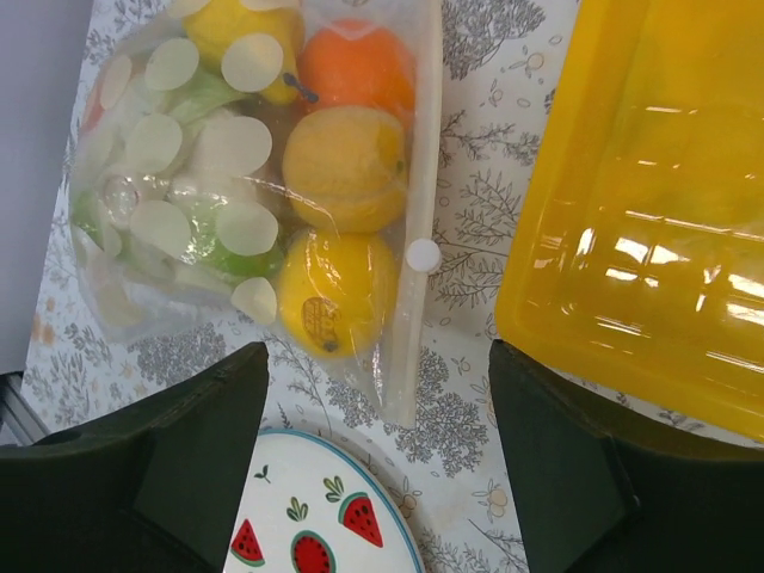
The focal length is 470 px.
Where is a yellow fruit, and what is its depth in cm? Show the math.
Location: (346, 172)
Endpoints: (345, 106), (345, 232)
Size in pixels = 232 - 106 = 126 px
Physical size ≈ 5.6 cm
Depth = focal length * physical size / size in pixels = 470 * 5.6 / 126 = 20.9 cm
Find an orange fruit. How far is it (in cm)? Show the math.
Location: (353, 62)
Endpoints: (299, 60), (413, 77)
Size in pixels = sqrt((413 - 299)^2 + (77 - 60)^2) = 115 px
Physical size ≈ 5.8 cm
Depth = focal length * physical size / size in pixels = 470 * 5.8 / 115 = 23.7 cm
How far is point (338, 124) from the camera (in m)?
0.208
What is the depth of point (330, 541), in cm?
32.6
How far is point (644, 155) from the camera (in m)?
0.226
